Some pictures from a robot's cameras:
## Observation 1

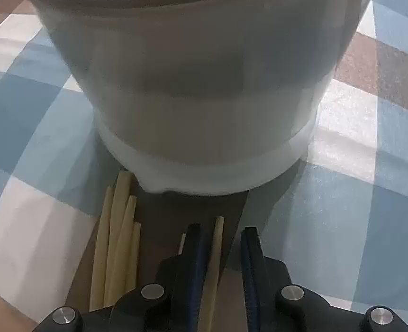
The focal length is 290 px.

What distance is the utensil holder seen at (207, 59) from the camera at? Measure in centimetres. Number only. 6
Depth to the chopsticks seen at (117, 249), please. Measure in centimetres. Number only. 13
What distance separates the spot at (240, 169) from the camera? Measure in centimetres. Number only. 12
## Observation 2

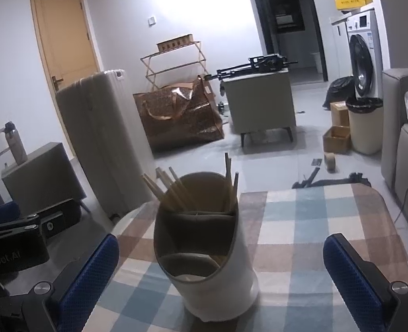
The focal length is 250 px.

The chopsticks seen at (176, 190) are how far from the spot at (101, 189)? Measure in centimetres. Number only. 97
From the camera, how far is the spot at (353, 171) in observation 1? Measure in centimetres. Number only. 14
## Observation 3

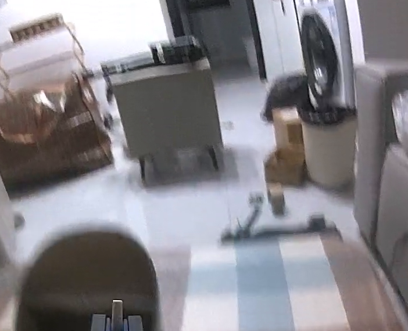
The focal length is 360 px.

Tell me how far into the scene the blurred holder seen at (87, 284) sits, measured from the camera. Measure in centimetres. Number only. 24
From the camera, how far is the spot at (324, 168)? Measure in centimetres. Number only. 135
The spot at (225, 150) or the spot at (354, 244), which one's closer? spot at (354, 244)
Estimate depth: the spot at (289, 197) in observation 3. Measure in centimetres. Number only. 135
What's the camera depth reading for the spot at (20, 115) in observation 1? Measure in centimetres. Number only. 16
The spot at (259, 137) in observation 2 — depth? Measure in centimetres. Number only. 182
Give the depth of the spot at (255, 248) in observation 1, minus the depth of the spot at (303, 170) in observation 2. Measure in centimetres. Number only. -115
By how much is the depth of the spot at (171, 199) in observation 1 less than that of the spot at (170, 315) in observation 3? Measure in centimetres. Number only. 26
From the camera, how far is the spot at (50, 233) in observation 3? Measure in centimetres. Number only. 133
